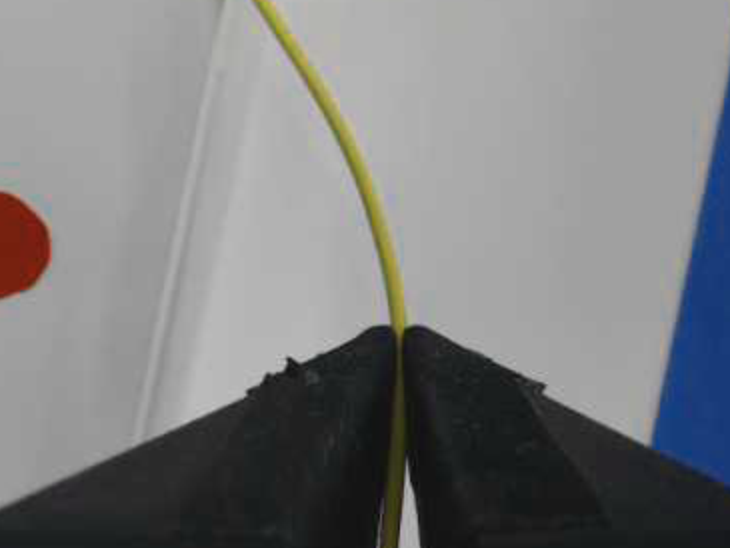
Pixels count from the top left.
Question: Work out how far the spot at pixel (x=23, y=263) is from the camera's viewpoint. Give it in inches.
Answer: 7.1

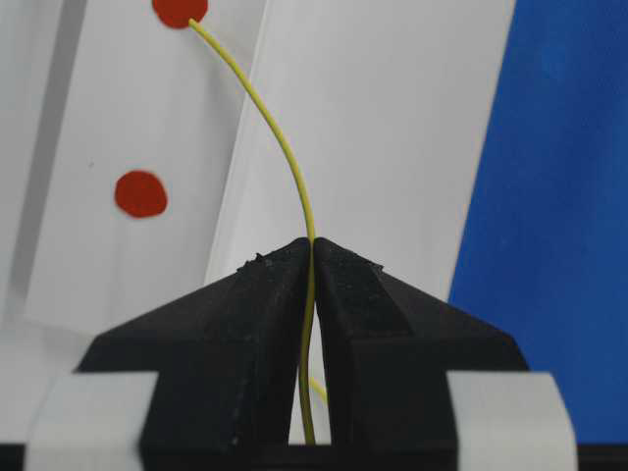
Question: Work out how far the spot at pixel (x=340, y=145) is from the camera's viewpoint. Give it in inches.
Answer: 9.0

